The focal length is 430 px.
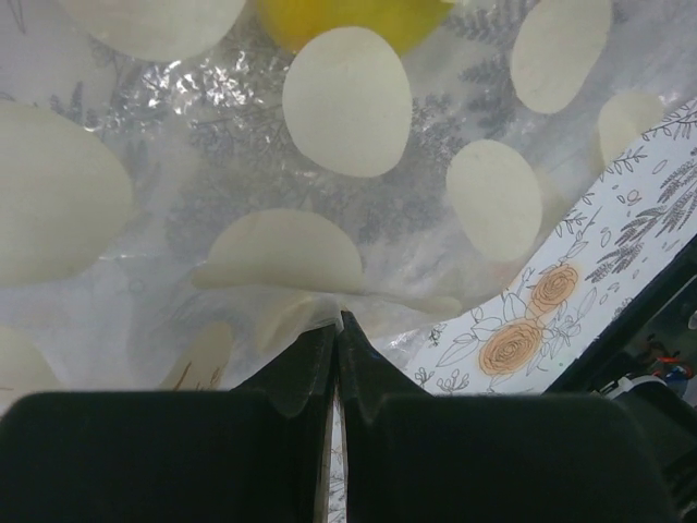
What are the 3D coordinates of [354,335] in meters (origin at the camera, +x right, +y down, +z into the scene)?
(0.004, 0.018, 0.114)

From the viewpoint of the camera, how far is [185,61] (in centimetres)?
12.4

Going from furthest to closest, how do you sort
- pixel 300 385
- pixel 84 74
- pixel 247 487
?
pixel 84 74, pixel 300 385, pixel 247 487

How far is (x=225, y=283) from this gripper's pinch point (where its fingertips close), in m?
0.046

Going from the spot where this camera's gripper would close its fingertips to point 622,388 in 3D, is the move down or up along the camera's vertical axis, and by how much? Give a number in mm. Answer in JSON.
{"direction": "down", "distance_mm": 58}

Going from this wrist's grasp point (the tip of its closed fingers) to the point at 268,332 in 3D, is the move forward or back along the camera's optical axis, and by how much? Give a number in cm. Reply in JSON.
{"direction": "forward", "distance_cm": 2.6}

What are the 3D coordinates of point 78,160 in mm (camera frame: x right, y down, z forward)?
(-80, -32, 129)

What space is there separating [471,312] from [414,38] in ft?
0.419

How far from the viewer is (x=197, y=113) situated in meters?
0.132

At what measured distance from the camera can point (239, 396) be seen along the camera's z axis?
3.3cm

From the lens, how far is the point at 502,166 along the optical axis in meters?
0.172

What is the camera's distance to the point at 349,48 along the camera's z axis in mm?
135

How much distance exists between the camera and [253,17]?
0.124 m

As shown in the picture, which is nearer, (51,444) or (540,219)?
(51,444)

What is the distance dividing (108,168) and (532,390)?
0.254 m

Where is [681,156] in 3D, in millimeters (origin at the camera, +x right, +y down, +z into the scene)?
(160, -51, 198)

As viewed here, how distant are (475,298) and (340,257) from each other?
0.074 m

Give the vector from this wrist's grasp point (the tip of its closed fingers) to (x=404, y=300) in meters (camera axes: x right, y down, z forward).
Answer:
(0.030, -0.003, 0.042)

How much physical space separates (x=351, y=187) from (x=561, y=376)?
19.5 centimetres

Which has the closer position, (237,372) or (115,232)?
(115,232)

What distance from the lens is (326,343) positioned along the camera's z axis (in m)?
0.106

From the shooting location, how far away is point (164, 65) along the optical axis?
124 mm

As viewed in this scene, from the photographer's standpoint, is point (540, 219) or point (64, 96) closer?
point (64, 96)

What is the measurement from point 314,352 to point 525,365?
190mm

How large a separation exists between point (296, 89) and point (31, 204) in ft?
0.297

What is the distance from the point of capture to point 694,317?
0.870 ft

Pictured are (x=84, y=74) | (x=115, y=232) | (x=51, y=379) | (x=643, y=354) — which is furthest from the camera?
(x=643, y=354)
